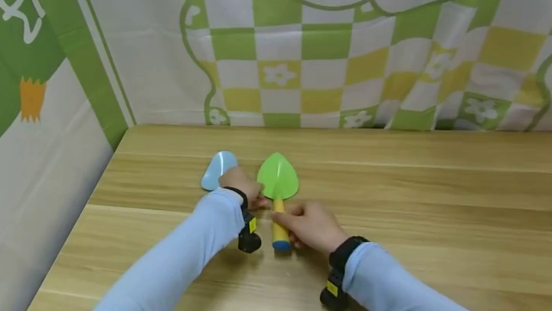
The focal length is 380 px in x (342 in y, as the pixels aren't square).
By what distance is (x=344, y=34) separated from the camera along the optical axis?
626mm

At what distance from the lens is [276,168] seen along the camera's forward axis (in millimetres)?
674

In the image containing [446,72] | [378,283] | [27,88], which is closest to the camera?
[378,283]

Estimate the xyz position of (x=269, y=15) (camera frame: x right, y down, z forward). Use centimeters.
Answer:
(-0.9, -23.7, 56.6)

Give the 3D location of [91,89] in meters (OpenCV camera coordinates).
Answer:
(-0.351, -0.139, 0.663)

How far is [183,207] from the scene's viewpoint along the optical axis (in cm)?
64.2

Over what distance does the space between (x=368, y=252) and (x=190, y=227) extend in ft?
0.685

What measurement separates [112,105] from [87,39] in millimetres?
162

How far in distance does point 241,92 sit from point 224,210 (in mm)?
297

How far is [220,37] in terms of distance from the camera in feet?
1.961

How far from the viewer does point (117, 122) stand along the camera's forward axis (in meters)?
0.755

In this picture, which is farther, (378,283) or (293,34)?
(293,34)

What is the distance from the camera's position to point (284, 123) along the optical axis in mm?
776

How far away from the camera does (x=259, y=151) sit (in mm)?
740

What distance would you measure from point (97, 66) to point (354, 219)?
0.546 m

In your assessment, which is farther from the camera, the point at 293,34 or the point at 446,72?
the point at 446,72

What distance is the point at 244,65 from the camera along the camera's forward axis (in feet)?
2.120

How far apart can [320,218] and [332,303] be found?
11.5 centimetres

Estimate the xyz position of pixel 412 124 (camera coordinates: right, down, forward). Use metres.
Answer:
(0.250, -0.067, 0.762)

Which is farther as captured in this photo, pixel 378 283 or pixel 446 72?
pixel 446 72

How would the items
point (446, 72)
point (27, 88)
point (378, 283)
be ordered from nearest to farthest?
point (378, 283), point (27, 88), point (446, 72)

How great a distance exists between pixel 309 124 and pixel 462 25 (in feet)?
1.021

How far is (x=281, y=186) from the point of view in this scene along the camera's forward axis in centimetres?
66.1
